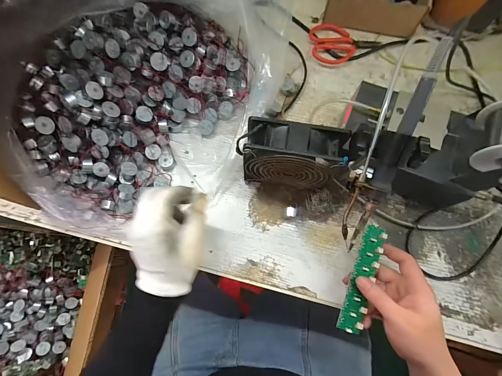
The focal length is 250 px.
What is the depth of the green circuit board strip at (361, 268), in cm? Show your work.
Edge pixels: (375, 224), (348, 332)
Real span ≈ 14.2 cm
Span in pixels = √((375 - 348)² + (332 - 224)²) = 111 px
Distance = focal length · real span / span in pixels = 250 · 14.2 / 111 = 32.0 cm
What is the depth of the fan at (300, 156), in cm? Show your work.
Edge pixels: (236, 146), (347, 162)
Real span ≈ 15.4 cm
Span in pixels = √((347 - 236)² + (162 - 146)²) = 112 px
Distance = focal length · real span / span in pixels = 250 · 15.4 / 112 = 34.4 cm
